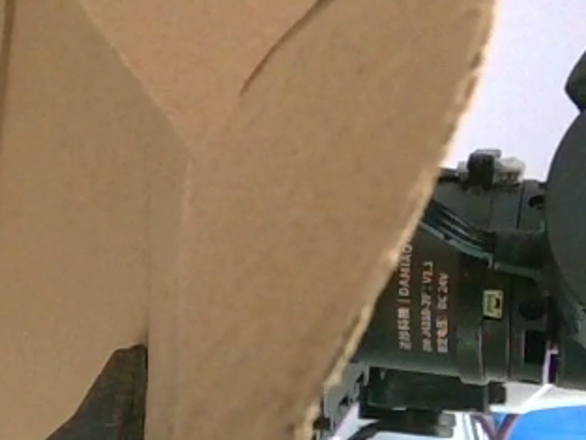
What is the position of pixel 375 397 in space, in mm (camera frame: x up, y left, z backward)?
(-103, -46, -471)

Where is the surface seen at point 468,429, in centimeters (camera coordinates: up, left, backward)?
(-23.8, -19.5, -93.3)

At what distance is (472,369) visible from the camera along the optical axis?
0.726 feet

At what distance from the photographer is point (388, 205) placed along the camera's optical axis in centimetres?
7.7

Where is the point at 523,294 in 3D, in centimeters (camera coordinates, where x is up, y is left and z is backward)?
(-1.9, -5.7, -21.3)

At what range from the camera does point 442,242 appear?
218 mm

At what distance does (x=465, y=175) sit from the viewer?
0.234m

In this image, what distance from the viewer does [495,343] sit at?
0.215 metres

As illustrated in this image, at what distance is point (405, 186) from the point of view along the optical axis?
7.7 centimetres

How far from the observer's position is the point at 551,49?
701 millimetres

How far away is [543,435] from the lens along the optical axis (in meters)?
0.996

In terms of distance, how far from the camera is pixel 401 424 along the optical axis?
47.0 centimetres
